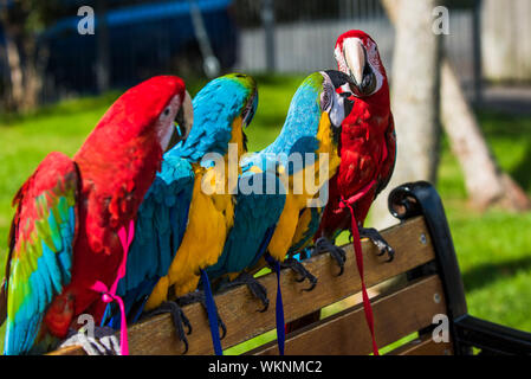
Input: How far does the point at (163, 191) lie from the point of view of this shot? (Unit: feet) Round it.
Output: 5 ft.
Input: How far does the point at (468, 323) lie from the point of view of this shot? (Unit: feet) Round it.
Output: 7 ft.
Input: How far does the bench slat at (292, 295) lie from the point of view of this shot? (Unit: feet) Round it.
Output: 6 ft.
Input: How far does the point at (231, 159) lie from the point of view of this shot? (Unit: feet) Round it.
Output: 6 ft.
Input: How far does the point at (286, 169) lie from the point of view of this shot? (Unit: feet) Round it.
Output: 6 ft.
